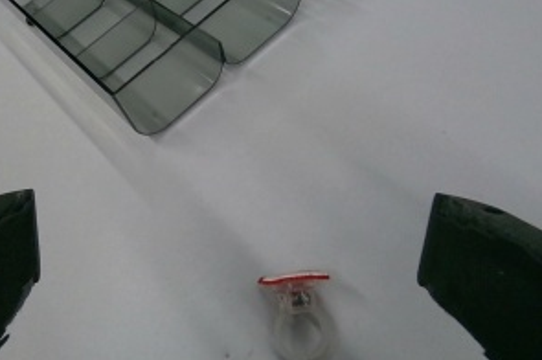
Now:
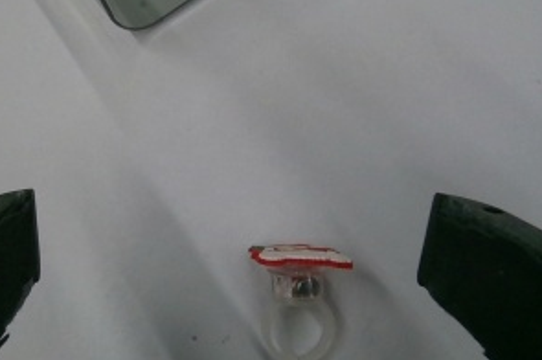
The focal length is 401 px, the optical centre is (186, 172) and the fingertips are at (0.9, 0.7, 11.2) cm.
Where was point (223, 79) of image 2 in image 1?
[221, 160]
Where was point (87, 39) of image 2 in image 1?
[117, 146]
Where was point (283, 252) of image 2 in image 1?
[282, 275]
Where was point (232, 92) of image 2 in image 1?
[230, 168]
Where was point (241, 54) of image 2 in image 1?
[232, 140]
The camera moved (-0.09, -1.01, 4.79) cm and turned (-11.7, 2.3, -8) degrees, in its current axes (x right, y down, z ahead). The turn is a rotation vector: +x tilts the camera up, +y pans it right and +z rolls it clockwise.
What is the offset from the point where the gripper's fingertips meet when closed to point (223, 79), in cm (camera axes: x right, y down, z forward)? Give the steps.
In image 1: (221, 160)
Lens distortion: small, but the parallax is too slight for a reliable depth
Estimated depth ≈ 14.6 cm
Right of the camera = (x - centre x) · depth / focal length = (223 - 186) · 14.6 / 401 = 1.3 cm
Down from the camera = (y - centre y) · depth / focal length = (79 - 172) · 14.6 / 401 = -3.4 cm
From the fingertips = (right, down, depth) - fingertips = (1.3, -3.4, 14.6) - (0.9, 0.7, 11.2) = (0.4, -4.1, 3.4) cm
Between the fingers? no
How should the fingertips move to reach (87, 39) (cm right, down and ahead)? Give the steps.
In image 1: (117, 146)
Lens distortion: small
Without the rotation = (117, 146) rotated by (11.7, -2.3, 8) degrees = (108, 50)
Parallax in x = 108 - 87 = 21 px
Pixels from centre = 108 - 186 = -78 px
Depth = (focal length · move right - pixels from centre · move ahead) / parallax = (401 · (-0.09) - (-78) · 4.79) / 21 = (-36.09 - (-373.62)) / 21 = 337.53 / 21 = 16.1 cm
Right of the camera = (x - centre x) · depth / focal length = (87 - 186) · 16.1 / 401 = -4.0 cm
Down from the camera = (y - centre y) · depth / focal length = (39 - 172) · 16.1 / 401 = -5.3 cm
From the fingertips = (right, down, depth) - fingertips = (-4.0, -5.3, 16.1) - (0.9, 0.7, 11.2) = (-4.9, -6.0, 4.9) cm
Between the fingers? no
